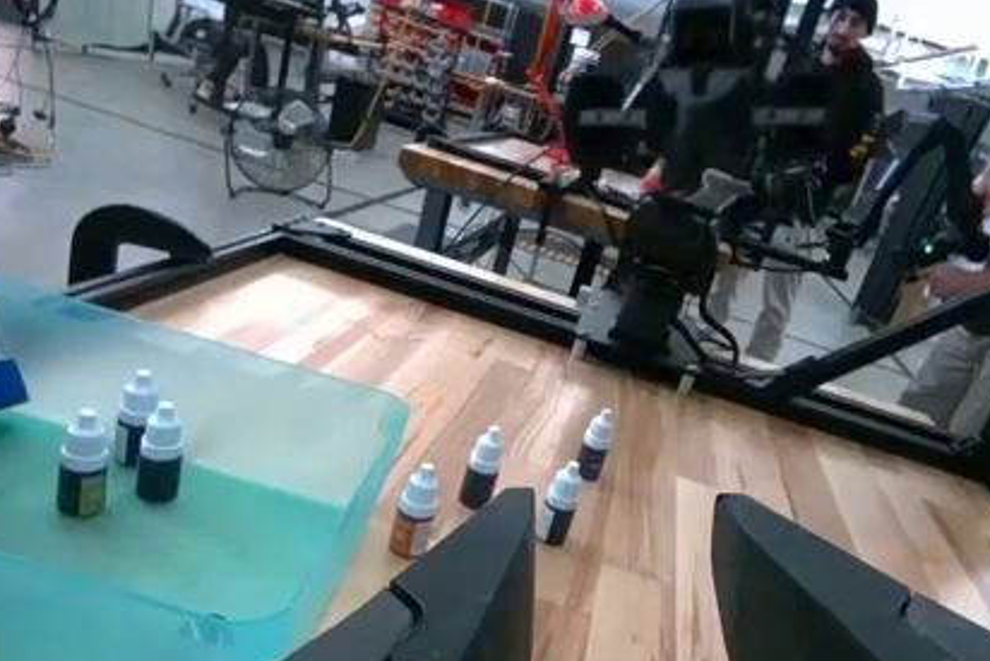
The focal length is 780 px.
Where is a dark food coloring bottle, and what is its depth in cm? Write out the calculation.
Location: (159, 474)
Edge pixels: (155, 502), (167, 401)
Size in the image = sqrt((167 - 155)**2 + (502 - 401)**2) = 102 px
Real size ~ 4.8 cm
Distance from the camera = focal length * real size / size in the image = 780 * 4.8 / 102 = 36.7 cm
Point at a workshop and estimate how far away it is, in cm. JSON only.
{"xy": [570, 380], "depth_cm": 68.9}
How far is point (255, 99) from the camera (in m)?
4.30
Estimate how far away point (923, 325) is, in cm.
72.3
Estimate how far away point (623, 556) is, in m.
0.44
